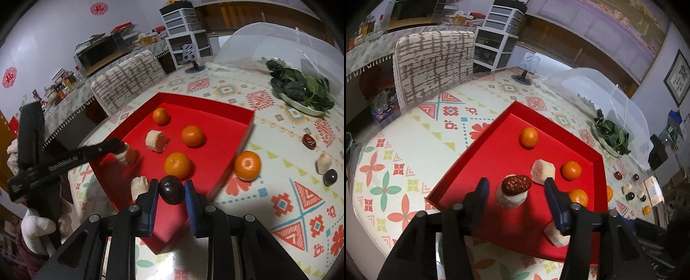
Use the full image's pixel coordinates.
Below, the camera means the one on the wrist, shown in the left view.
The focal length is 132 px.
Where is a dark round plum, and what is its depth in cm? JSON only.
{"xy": [171, 189], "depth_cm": 10.8}
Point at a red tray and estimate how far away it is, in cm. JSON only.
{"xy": [215, 111], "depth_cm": 23.5}
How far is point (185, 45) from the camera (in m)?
0.387
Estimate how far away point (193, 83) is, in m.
0.366
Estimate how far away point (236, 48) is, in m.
0.322
